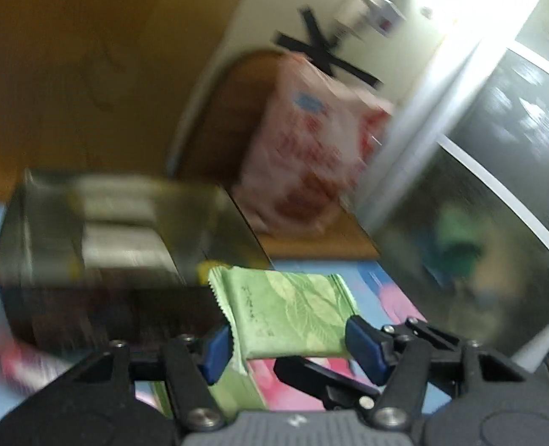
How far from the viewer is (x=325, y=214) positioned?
1.543 ft

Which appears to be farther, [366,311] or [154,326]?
[366,311]

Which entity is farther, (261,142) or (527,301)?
(527,301)

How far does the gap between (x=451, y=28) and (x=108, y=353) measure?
27.39 inches

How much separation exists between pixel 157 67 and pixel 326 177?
9.85 inches

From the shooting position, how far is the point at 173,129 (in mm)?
374

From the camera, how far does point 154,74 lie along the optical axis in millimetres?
302

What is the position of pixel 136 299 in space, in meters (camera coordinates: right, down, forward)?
(-0.087, 0.046, 0.181)

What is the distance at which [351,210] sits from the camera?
0.652m

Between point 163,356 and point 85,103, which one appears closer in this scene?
point 163,356

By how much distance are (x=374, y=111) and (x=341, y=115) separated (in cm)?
8.6

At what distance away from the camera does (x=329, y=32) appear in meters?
0.377

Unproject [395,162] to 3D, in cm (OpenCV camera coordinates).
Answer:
(25.0, -13.0, 61.7)

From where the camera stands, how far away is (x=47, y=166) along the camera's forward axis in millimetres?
304

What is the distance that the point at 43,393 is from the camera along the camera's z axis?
0.178 ft

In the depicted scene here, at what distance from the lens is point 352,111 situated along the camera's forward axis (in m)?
0.391

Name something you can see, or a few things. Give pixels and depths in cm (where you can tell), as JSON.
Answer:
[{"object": "light green leaf-print snack packet", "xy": [289, 315], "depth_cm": 14.5}, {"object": "open dark box", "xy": [111, 256]}]

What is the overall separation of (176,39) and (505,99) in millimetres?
562
